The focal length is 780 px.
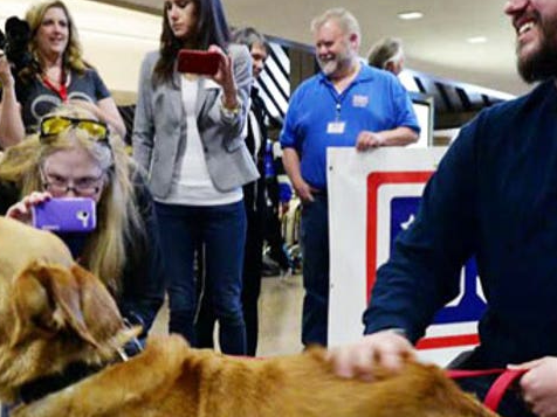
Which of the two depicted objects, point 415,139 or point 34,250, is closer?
point 34,250

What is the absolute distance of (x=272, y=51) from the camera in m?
15.5

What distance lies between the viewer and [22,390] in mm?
1702

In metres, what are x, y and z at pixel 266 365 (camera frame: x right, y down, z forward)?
(-0.03, 0.33, 1.64)

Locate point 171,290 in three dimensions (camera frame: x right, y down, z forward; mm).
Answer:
(-457, 351, 3356)

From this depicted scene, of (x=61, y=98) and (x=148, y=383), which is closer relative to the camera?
(x=148, y=383)

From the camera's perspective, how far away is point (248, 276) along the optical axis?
445 cm

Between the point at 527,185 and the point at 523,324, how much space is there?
0.28 metres

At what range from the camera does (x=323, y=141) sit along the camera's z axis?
166 inches

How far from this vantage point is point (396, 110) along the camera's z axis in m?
4.23

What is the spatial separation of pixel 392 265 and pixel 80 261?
1.08m

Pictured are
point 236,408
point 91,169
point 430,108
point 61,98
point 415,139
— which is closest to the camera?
point 236,408

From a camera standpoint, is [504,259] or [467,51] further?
[467,51]

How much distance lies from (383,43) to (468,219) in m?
3.82

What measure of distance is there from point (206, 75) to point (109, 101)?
489 mm

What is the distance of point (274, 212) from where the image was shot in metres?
9.30

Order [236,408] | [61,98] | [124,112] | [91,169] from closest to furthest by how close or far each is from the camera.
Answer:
[236,408], [91,169], [61,98], [124,112]

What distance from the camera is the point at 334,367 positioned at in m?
1.55

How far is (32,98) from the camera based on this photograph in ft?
10.5

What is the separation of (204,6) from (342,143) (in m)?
1.17

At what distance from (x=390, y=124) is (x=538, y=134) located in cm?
261

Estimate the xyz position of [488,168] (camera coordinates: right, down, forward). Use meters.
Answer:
(0.45, -0.09, 1.67)

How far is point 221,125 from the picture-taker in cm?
346
